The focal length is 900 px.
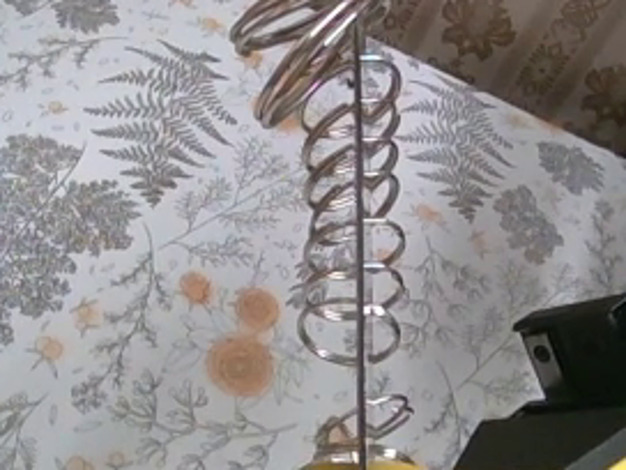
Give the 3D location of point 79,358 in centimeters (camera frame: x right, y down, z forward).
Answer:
(-12.6, 6.6, 49.5)

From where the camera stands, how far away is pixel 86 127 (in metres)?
0.596

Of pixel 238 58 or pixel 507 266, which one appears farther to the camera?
pixel 238 58

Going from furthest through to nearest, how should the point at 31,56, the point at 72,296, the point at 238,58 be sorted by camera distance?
the point at 238,58 → the point at 31,56 → the point at 72,296

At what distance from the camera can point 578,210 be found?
70.1 cm

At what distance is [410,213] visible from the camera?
2.102 feet

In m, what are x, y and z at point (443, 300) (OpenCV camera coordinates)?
(0.087, 0.043, 0.599)

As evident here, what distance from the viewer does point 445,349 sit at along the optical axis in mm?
575

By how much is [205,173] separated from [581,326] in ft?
1.258

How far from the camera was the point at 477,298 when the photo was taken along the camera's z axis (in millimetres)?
610

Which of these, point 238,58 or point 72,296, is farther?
point 238,58

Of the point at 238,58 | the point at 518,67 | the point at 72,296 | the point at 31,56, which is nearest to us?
the point at 72,296

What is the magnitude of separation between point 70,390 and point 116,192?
0.141 m

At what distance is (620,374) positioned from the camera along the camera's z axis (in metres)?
0.247

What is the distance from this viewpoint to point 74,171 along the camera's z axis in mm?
570

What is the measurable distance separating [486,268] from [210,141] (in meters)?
0.212

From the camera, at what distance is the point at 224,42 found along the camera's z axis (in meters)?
0.690

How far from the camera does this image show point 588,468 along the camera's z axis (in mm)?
206

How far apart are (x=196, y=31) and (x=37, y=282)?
0.263 meters

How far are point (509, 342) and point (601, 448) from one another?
39.4cm

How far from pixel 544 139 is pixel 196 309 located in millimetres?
355

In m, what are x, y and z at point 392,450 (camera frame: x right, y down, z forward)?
(0.045, 0.121, 0.514)

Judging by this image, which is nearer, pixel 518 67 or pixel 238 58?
pixel 238 58
